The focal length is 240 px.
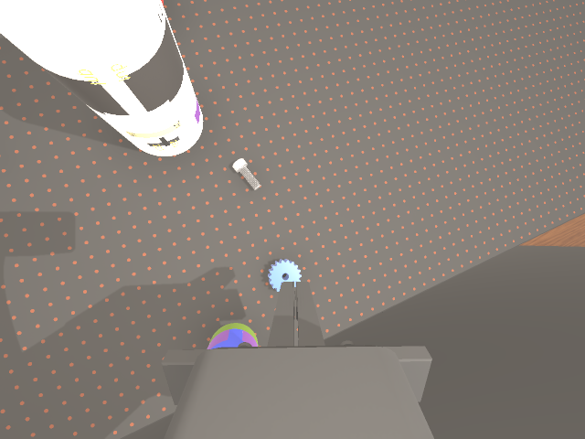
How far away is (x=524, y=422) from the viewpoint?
0.990 feet

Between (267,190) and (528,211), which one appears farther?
(528,211)

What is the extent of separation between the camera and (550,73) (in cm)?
31.0

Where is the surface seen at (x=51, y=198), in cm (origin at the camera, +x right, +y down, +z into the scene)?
(-19.8, -1.8, 19.9)

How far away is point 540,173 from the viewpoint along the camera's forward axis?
0.293 m

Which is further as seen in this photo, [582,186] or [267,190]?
[582,186]

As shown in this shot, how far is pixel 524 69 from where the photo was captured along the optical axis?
0.992ft

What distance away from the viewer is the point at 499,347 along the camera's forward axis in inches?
16.80

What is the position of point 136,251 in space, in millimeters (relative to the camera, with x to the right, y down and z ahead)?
(-134, 27, 207)

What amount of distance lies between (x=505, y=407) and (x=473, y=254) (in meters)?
0.241

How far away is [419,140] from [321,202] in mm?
134

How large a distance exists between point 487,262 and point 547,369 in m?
0.488

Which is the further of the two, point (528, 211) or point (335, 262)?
point (528, 211)

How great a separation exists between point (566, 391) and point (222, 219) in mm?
492

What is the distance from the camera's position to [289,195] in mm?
235

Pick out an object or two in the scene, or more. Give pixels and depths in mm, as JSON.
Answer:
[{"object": "gear", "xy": [281, 270], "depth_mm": 213}, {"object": "bottle", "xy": [113, 64], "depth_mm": 109}, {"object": "bolt", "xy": [246, 173], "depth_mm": 220}]

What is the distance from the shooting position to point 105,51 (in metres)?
0.102

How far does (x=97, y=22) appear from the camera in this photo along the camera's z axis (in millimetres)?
91
